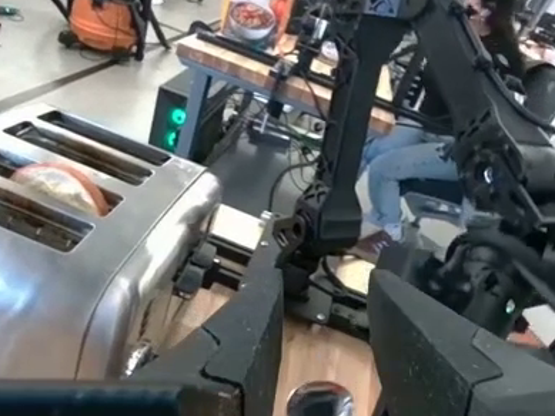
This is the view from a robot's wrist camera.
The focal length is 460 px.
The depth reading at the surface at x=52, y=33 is 373 cm.
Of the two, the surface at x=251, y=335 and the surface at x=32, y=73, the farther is the surface at x=32, y=73.
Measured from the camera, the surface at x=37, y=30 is 366 cm away.
